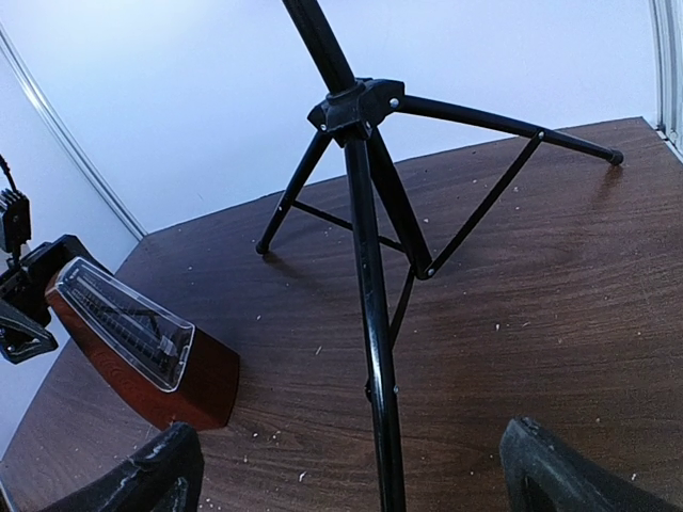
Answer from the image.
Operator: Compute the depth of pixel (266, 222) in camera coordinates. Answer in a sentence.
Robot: It's 58.6 cm away.
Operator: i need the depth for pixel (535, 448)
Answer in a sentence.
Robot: The depth is 7.2 cm.
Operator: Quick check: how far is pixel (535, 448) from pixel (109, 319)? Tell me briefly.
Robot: Roughly 30.9 cm in a straight line.
